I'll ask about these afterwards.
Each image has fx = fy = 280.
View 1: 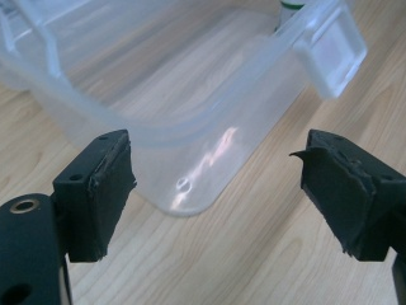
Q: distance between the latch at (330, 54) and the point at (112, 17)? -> about 0.340 meters
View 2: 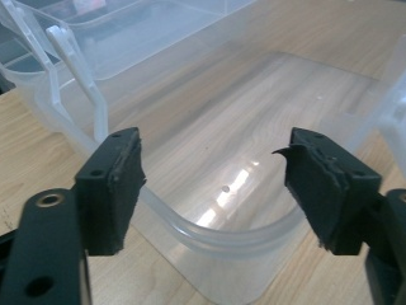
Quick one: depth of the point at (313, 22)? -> about 0.454 meters
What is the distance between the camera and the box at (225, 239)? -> about 0.204 meters
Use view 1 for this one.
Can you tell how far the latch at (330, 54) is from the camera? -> about 0.204 meters
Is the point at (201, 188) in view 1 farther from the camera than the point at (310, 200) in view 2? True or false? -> true
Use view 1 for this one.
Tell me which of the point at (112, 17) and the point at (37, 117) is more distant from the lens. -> the point at (112, 17)
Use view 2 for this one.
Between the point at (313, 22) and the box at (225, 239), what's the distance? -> about 0.408 meters
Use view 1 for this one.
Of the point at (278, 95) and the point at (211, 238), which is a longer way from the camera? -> the point at (278, 95)
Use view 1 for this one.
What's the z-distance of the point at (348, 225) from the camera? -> about 0.081 meters
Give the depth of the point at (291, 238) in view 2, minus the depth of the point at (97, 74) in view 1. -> -0.124 meters
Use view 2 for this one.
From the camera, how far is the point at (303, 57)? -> about 0.376 meters
